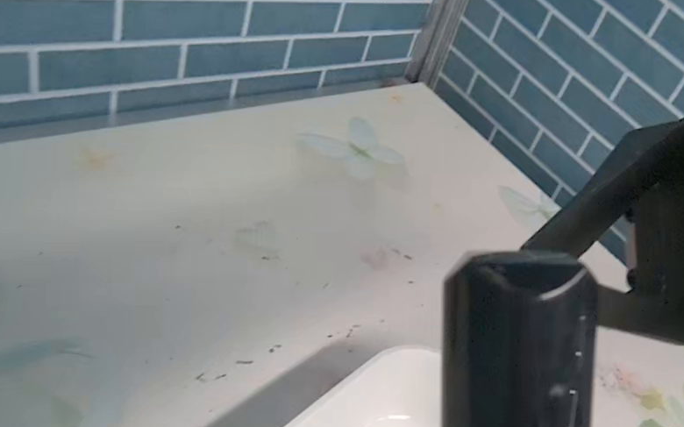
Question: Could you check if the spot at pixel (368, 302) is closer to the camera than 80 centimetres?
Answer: yes

